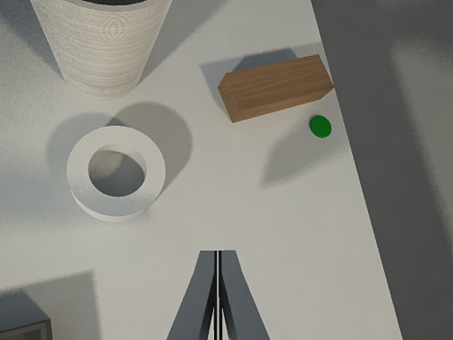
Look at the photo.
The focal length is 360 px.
* **tip-to-coin at [320, 127] offset (cm):** right: 8.1, up: 3.8, forward: 12.7
* **forward end effector travel left to the roll of tape at [109, 146] (cm):** 5.8
* **axial distance tip to the cup at [101, 42] (cm):** 2.9
* **offset from gripper axis to the cup at [101, 42] (cm):** left: 5.2, up: 10.1
* **the block at [273, 87] left/right from fingers (cm):** right: 4.0
* **TCP line-up move for the roll of tape at [109, 146] (cm):** left: 6.3, up: 4.3
* **the block at [273, 87] above/below tool axis (wrist cam) (cm):** up: 7.1
